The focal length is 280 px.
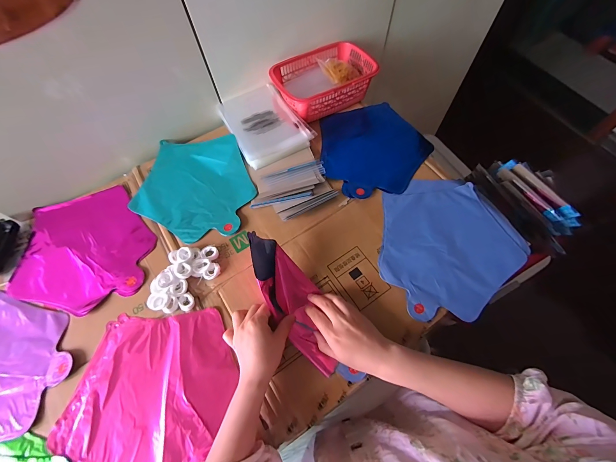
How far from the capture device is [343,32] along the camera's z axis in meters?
0.680

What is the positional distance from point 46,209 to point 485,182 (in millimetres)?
923

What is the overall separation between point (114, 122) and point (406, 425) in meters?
0.867

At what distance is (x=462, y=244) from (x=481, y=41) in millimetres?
970

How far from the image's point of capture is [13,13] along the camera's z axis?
14.25 inches

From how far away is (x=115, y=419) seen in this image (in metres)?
0.389

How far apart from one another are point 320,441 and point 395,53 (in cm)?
148.6

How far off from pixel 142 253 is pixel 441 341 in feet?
5.271

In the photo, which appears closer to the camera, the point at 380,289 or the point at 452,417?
the point at 452,417

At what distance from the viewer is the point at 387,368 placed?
0.375 meters

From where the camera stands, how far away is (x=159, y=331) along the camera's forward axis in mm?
433

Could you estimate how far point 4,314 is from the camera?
1.523ft

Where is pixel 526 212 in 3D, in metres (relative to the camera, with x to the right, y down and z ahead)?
(0.477, -0.041, 0.611)

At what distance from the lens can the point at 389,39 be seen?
1273 millimetres

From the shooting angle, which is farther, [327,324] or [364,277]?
[364,277]

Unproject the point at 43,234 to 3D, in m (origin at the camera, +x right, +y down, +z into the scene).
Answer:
(-0.505, 0.006, 0.534)

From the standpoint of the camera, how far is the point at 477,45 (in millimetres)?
1052

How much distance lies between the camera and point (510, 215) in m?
0.629

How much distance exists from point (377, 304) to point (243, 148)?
0.389m

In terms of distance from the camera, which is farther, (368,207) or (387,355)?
(368,207)

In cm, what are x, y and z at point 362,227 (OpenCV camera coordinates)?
(9.9, -0.7, 50.7)

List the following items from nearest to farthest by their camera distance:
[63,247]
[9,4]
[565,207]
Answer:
[9,4]
[63,247]
[565,207]

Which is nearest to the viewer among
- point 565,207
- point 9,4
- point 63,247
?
point 9,4
